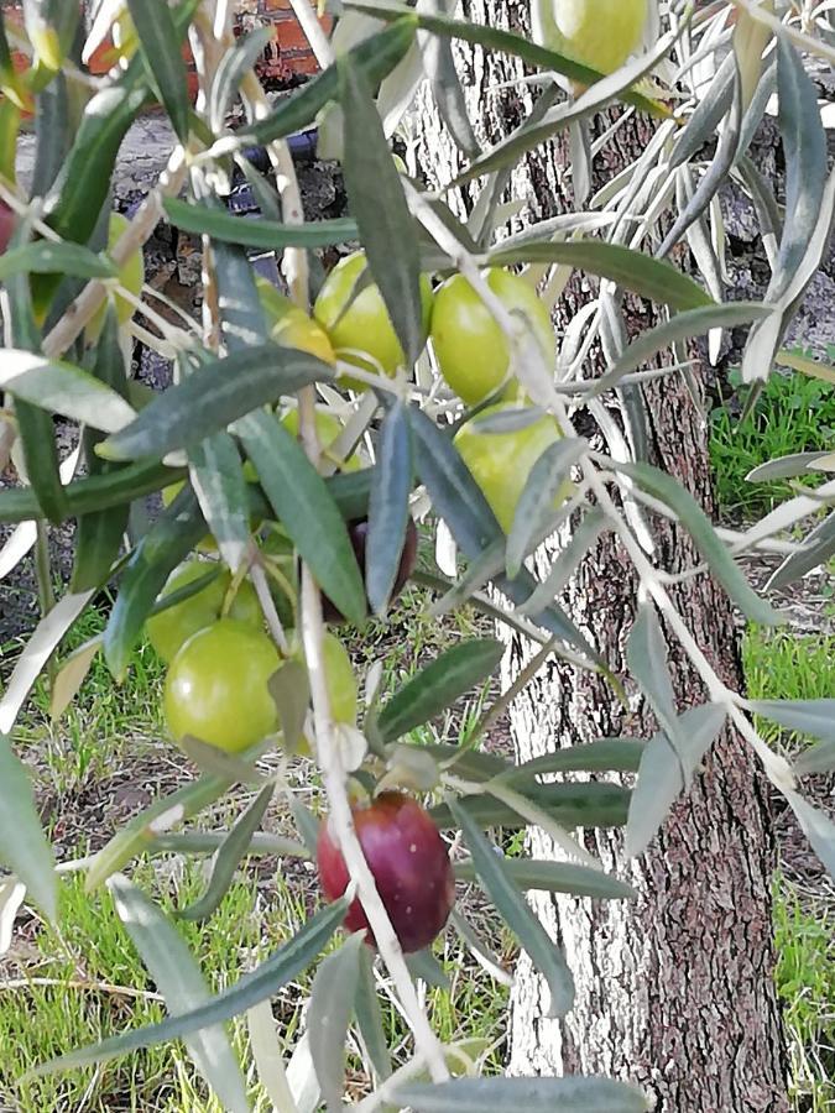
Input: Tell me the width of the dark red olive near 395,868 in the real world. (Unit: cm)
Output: 2.0
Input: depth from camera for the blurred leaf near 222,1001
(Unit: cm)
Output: 27.7
